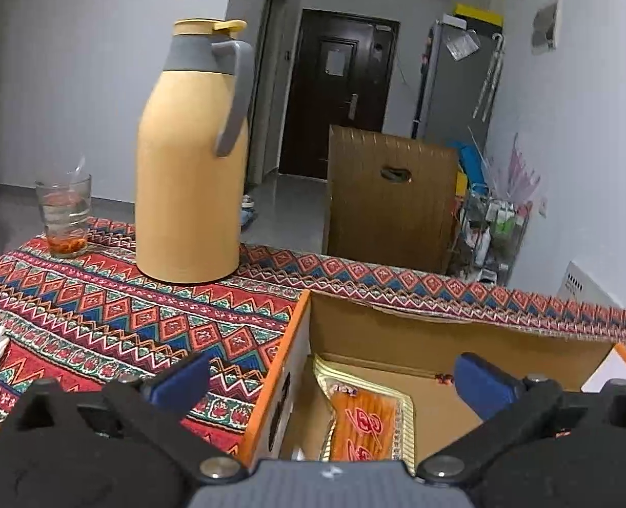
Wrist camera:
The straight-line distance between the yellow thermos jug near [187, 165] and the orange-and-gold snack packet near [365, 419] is 12.0 inches.
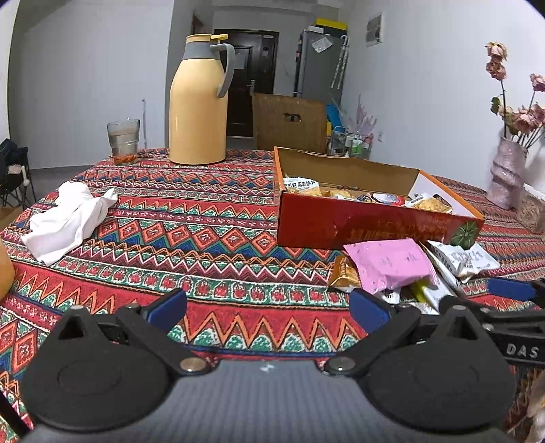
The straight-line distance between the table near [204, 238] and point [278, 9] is 192.5 inches.
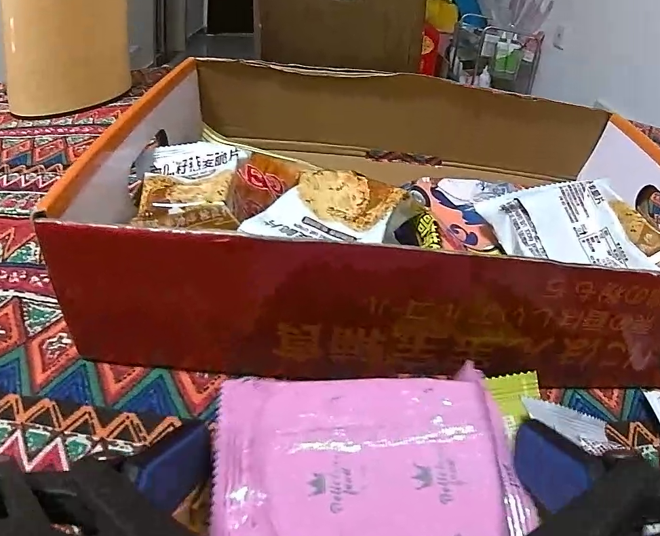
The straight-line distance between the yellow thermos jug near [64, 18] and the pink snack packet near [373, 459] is 18.0 inches.
